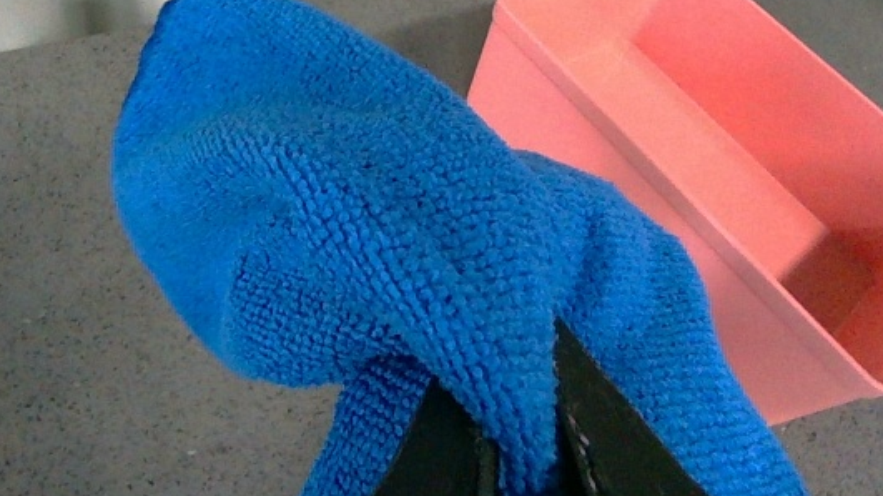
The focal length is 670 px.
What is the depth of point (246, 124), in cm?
10.9
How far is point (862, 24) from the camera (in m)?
0.924
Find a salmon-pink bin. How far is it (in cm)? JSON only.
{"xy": [639, 72], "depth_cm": 64.7}
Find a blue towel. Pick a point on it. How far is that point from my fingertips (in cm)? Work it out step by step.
Where the fingertips would meet: pixel (499, 331), depth ≈ 10.2 cm
Blue towel: pixel (326, 213), depth ≈ 8.7 cm
Forward = object depth - fingertip depth = 8.7 - 10.2 = -1.5 cm
Right of the fingertips ≈ -2.4 cm
Down from the fingertips ≈ -1.8 cm
Straight-line distance = √(forward² + right² + down²) = √((-1.5)² + (-2.4)² + (-1.8)²) = 3.4 cm
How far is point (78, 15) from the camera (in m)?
0.484
